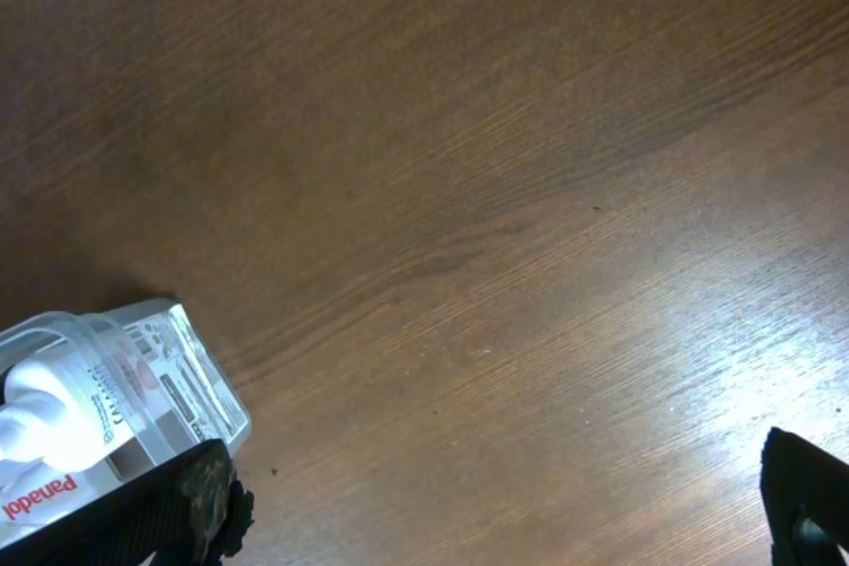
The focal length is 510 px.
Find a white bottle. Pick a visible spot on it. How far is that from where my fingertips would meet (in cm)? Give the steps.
Where the fingertips would meet: pixel (475, 469), depth ~ 9.5 cm
White bottle: pixel (60, 425), depth ~ 24.4 cm
Ahead = object depth - fingertip depth = 24.4 - 9.5 = 14.9 cm
Right of the fingertips ~ -20.1 cm
Down from the fingertips ~ 3.5 cm
Straight-line distance = sqrt(ahead**2 + right**2 + down**2) = sqrt(14.9**2 + (-20.1)**2 + 3.5**2) = 25.3 cm
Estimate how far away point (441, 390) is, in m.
0.35
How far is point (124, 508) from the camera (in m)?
0.07
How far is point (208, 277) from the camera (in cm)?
33.6
